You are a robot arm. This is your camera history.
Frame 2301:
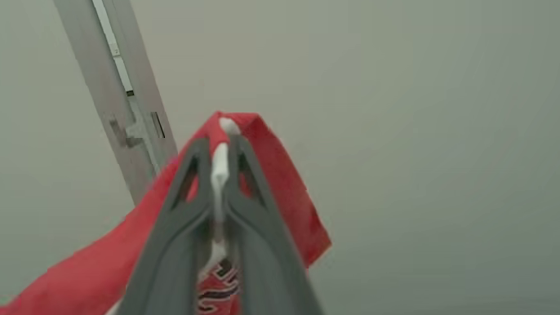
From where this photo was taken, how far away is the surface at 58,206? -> Around 49.5 cm
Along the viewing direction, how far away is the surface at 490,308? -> Around 58.0 cm
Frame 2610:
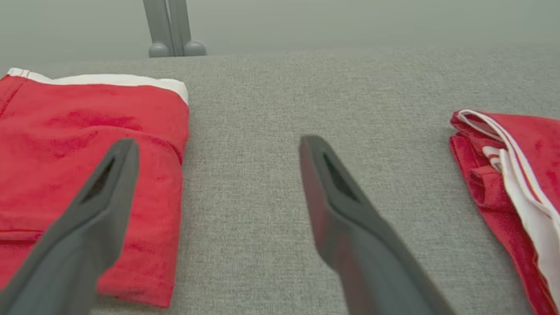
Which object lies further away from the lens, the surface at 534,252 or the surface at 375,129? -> The surface at 375,129
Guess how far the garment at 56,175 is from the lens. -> Around 22.4 cm
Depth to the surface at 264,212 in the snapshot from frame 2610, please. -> Around 26.0 cm
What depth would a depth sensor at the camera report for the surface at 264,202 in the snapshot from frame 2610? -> Around 26.6 cm
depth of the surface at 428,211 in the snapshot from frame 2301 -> Around 52.2 cm
